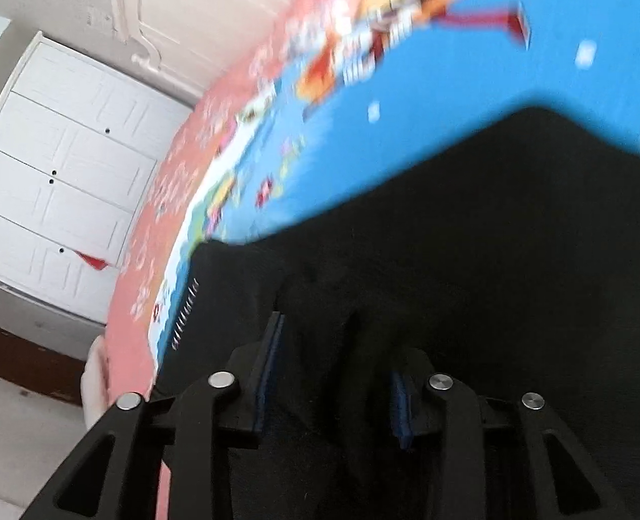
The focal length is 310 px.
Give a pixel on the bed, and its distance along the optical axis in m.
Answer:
[450, 121], 0.168 m

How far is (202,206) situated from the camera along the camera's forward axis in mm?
577

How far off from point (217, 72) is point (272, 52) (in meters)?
0.878

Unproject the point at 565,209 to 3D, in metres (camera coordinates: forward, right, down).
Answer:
(0.102, 0.105, -0.020)

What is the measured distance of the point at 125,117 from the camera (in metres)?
1.636

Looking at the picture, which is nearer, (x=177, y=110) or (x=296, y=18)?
(x=296, y=18)

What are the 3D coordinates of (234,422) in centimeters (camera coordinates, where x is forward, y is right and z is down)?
(6.4, -2.0, 3.8)

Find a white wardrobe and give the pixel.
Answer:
(52, 193)

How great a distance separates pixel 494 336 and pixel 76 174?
2276 millimetres

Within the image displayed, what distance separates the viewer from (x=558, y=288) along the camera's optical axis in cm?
9.7

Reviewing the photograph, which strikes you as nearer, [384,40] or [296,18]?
[384,40]

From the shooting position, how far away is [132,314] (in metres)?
0.965

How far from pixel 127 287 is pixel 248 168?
1099 millimetres

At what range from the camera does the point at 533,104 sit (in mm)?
125

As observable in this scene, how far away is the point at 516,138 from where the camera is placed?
12.9 cm

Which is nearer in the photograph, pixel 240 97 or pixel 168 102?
pixel 240 97

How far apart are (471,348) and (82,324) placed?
112.68 inches

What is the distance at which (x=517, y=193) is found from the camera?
115 mm

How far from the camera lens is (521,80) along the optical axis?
0.436 ft
